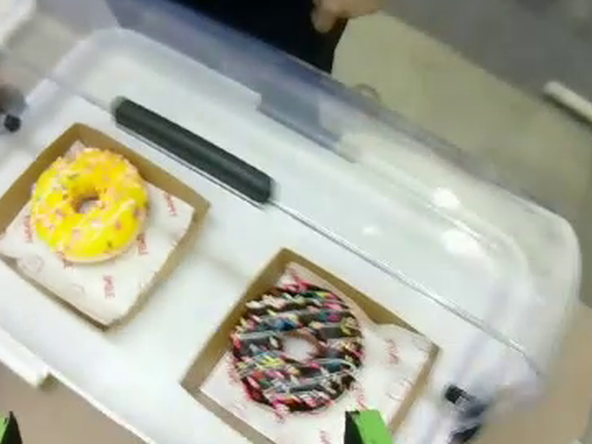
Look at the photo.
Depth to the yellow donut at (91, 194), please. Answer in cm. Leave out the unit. 45.8
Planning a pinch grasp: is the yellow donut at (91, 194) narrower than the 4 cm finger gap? nope
